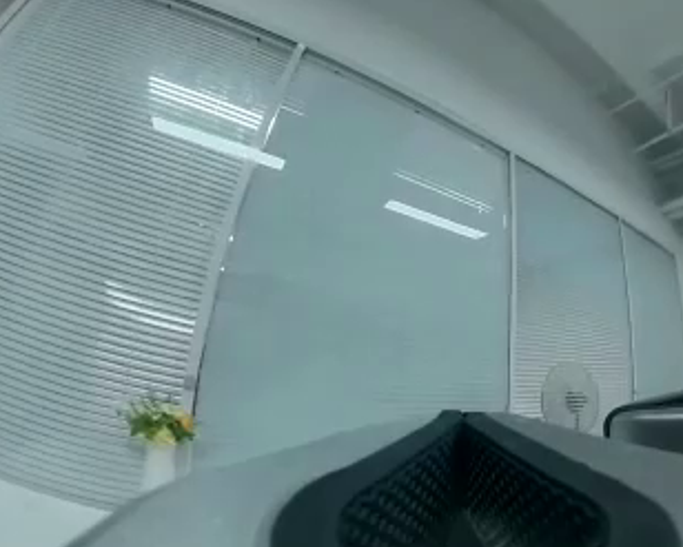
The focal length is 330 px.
**Report the depth value at point <422, 393>. Roughly is fine.**
43 inches

**how much further back is point <628, 29> compared to point <347, 344>
Roughly is fine.**
10 inches

**Give the 3D distance separating point <628, 29> and point <251, 364>. Roughly is fine.**
110 inches

**Please tell me the depth of point <646, 9> as seen from the camera. Roughly is fine.**
45 inches

**farther from camera: point <395, 7> or point <644, 244>?**
Point <644, 244>

**Please tell me the depth of point <251, 364> as seen from the camera. Roughly is fine.**
38 inches

**Distance from point <395, 7> to point <646, 9>? Roughly is fine.**
65 inches

**How far is point <422, 393> away from point <347, 344>? Roughly is fine.**
12 inches

